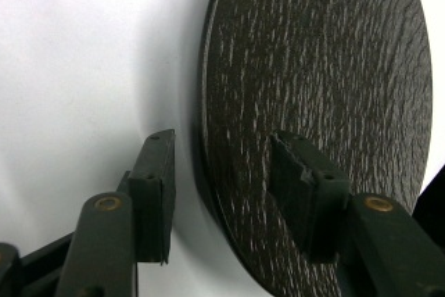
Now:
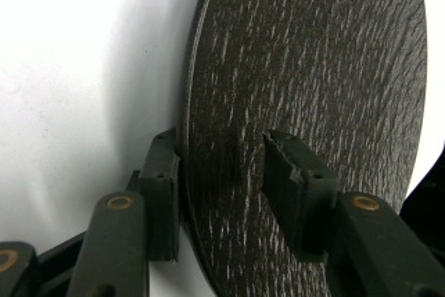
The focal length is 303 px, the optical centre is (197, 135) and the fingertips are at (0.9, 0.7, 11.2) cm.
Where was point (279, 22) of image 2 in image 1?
[278, 27]
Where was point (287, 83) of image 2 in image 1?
[291, 79]
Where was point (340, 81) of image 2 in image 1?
[343, 73]
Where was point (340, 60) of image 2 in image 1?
[340, 54]
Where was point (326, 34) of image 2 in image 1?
[324, 32]
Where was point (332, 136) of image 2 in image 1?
[340, 125]
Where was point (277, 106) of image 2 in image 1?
[284, 99]
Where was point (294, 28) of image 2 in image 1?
[292, 30]
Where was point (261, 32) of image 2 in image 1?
[262, 37]
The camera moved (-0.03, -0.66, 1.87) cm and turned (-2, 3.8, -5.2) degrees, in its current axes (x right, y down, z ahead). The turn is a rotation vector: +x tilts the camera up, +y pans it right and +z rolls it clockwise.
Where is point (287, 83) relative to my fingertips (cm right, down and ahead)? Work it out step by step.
In image 1: (291, 79)
Lens distortion: small
With the camera's turn undone = (291, 79) rotated by (2, -3.8, 5.2) degrees = (275, 77)
Parallax in x = 275 − 287 = -12 px
Pixels from centre = 275 − 197 = 78 px
Depth = (focal length × move right − pixels from centre × move ahead) / parallax = (303 × (-0.03) − 78 × 1.87) / (-12) = (-9.09 − 145.86) / (-12) = -154.95 / (-12) = 12.9 cm
Right of the camera = (x − centre x) × depth / focal length = (287 − 197) × 12.9 / 303 = 3.8 cm
Down from the camera = (y − centre y) × depth / focal length = (83 − 135) × 12.9 / 303 = -2.2 cm
From the fingertips = (right, down, depth) − fingertips = (3.8, -2.2, 12.9) − (0.9, 0.7, 11.2) = (2.9, -2.9, 1.7) cm
Between the fingers? no
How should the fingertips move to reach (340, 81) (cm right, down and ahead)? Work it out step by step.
In image 1: (343, 73)
Lens distortion: small
With the camera's turn undone = (343, 73) rotated by (2, -3.8, 5.2) degrees = (325, 76)
Parallax in x = 325 − 340 = -15 px
Pixels from centre = 325 − 197 = 128 px
Depth = (focal length × move right − pixels from centre × move ahead) / parallax = (303 × (-0.03) − 128 × 1.87) / (-15) = (-9.09 − 239.36) / (-15) = -248.45 / (-15) = 16.6 cm
Right of the camera = (x − centre x) × depth / focal length = (340 − 197) × 16.6 / 303 = 7.8 cm
Down from the camera = (y − centre y) × depth / focal length = (81 − 135) × 16.6 / 303 = -3.0 cm
From the fingertips = (right, down, depth) − fingertips = (7.8, -3.0, 16.6) − (0.9, 0.7, 11.2) = (6.9, -3.7, 5.4) cm
Between the fingers? no
